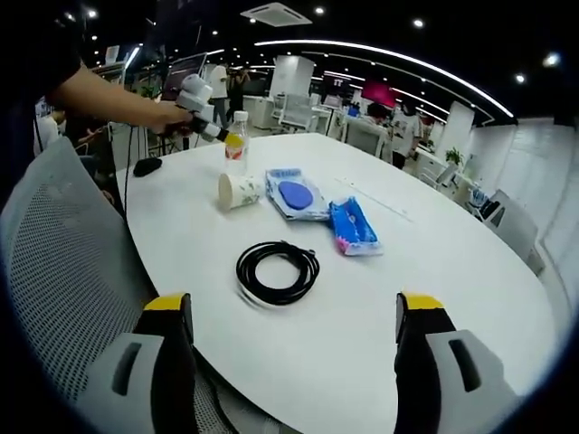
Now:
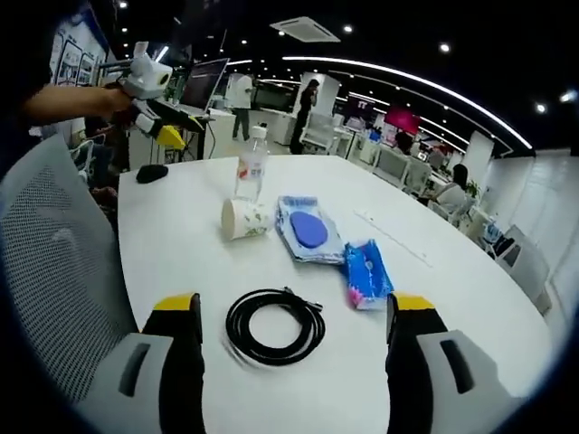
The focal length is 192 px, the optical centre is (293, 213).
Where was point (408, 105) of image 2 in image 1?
[385, 79]
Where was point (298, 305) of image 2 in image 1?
[294, 253]
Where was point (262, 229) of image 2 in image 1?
[256, 196]
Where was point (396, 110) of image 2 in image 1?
[373, 85]
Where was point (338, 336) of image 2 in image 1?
[332, 276]
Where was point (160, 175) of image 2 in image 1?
[155, 167]
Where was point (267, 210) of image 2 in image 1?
[257, 180]
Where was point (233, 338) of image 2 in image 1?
[244, 283]
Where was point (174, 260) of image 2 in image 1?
[182, 232]
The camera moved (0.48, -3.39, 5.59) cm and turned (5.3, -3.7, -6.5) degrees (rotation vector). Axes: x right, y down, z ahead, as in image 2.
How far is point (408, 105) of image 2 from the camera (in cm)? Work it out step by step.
Same point in image 1: (385, 79)
Lens distortion: too large to triangulate
Depth by eye ≈ 450.7 cm
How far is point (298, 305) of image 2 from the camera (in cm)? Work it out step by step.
Same point in image 1: (294, 253)
Lens distortion: too large to triangulate
Depth by eye ≈ 23.6 cm
